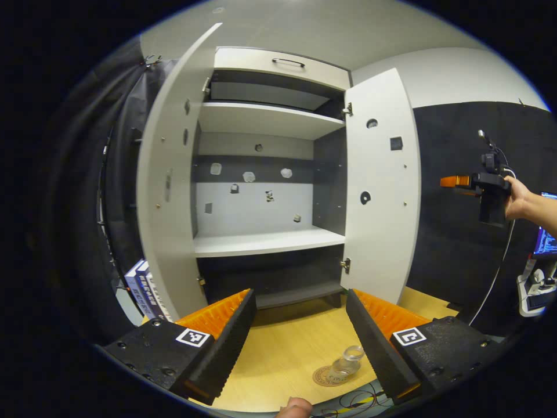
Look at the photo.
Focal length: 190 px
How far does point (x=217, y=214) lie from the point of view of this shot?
66.9 cm.
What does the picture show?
A fisheye view from a gripper shows an open white cabinet with empty shelves above a wooden surface holding a clear glass, while a hand on the right holds another gripper.
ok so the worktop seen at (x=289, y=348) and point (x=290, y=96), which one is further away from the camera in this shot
Point (x=290, y=96).
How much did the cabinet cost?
Can't tell from the photo.
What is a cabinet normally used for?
Storing things.
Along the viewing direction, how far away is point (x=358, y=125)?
45.6 cm.
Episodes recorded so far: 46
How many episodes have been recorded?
46 episodes have been recorded so far.
